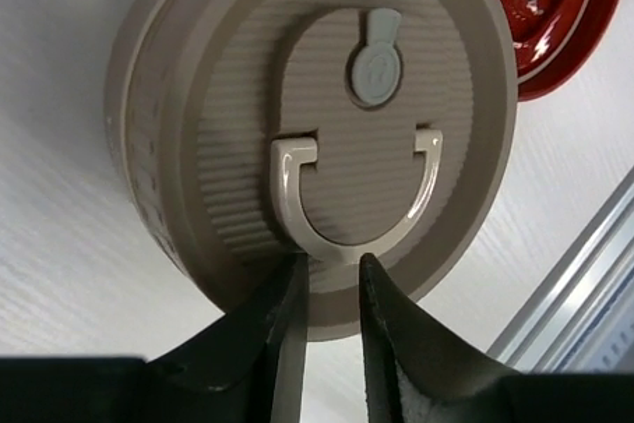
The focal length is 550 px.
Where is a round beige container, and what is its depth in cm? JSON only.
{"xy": [310, 95], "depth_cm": 13.1}
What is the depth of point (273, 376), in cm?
7.4
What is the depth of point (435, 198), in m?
0.165
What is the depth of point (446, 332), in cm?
9.1
